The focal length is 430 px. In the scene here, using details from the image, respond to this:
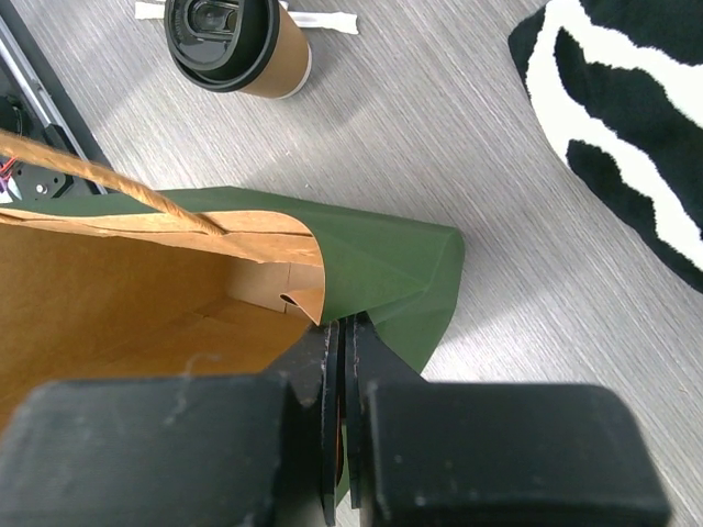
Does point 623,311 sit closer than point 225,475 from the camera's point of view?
No

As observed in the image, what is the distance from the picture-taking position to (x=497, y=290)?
1.135ft

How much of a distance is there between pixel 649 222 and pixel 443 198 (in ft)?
0.471

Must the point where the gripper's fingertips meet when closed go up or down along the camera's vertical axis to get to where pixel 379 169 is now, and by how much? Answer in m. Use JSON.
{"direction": "up", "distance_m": 0.097}

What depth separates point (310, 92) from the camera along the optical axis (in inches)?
14.78

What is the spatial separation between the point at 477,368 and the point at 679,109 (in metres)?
0.226

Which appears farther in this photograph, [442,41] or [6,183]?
[6,183]

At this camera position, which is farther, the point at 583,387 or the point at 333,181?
the point at 333,181

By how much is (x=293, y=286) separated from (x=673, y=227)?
28.3 centimetres

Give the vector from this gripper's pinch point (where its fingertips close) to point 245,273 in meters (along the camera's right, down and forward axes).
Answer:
(-0.095, -0.008, 0.243)

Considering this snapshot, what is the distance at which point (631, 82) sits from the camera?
0.258 m

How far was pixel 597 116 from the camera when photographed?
0.285m

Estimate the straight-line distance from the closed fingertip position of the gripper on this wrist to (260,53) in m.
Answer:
0.219

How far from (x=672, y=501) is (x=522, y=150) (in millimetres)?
290

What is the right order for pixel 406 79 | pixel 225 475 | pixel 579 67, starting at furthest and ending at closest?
pixel 406 79 → pixel 579 67 → pixel 225 475

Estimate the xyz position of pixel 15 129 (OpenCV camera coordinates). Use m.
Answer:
(-0.368, -0.147, 0.465)

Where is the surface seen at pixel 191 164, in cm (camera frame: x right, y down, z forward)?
(-15.9, -9.8, 42.3)

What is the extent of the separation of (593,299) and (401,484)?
34.4 centimetres

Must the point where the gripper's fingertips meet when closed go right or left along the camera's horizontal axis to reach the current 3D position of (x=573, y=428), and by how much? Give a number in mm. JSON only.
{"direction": "right", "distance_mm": 20}

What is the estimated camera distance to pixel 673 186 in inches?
10.26

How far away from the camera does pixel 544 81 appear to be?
1.007ft

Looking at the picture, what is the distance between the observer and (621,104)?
0.881 ft

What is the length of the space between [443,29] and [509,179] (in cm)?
12.9

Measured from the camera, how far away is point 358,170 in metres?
0.370

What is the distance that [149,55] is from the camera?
1.389 feet

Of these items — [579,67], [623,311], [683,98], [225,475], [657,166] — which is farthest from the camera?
[623,311]

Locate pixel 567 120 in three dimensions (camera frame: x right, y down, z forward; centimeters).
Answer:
(15.2, -10.2, 30.3)
